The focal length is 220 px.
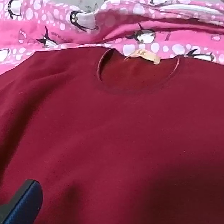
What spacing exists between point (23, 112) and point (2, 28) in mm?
320

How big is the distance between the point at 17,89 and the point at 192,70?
0.662 ft

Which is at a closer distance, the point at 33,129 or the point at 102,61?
the point at 33,129

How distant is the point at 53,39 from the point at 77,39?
0.054 metres

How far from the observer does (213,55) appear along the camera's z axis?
28.4cm

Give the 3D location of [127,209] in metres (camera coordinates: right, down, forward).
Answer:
(0.009, 0.060, 0.125)

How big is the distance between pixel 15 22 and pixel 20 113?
0.298 m

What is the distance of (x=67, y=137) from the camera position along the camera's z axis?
0.602ft

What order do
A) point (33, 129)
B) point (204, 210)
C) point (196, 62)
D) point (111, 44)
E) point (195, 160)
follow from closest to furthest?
point (204, 210) < point (195, 160) < point (33, 129) < point (196, 62) < point (111, 44)

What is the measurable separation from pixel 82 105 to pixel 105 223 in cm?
12.5

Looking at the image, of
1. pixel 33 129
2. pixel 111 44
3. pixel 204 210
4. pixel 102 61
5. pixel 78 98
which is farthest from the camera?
pixel 111 44

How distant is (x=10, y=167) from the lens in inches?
6.44

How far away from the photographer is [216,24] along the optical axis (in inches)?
11.10

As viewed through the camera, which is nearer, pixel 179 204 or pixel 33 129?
pixel 179 204

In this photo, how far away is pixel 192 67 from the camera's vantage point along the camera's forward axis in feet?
0.821

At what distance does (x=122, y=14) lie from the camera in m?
0.312

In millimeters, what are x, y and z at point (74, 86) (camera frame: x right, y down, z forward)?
(-44, -29, 250)

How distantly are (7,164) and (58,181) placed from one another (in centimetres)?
5.2

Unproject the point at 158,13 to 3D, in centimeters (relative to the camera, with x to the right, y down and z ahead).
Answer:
(6.7, -15.0, 30.6)

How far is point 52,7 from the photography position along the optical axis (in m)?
0.352

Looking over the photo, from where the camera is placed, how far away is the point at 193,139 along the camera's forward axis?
163 mm

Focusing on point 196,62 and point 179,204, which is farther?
point 196,62

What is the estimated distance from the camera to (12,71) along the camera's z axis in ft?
0.987
